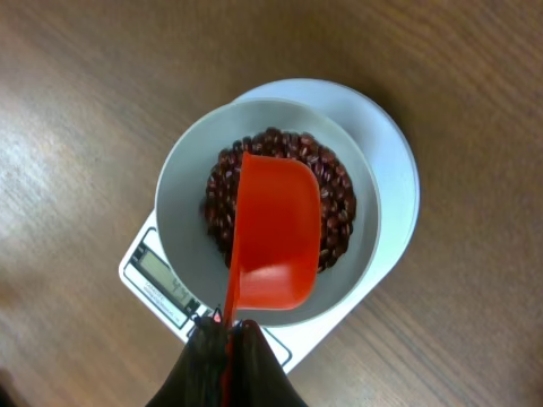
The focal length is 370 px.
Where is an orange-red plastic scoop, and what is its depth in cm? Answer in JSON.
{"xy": [276, 243], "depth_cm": 13.2}
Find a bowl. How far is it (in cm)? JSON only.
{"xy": [241, 119], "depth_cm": 20.5}
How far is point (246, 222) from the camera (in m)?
0.131
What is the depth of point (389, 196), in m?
0.212
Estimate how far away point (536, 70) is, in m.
0.218
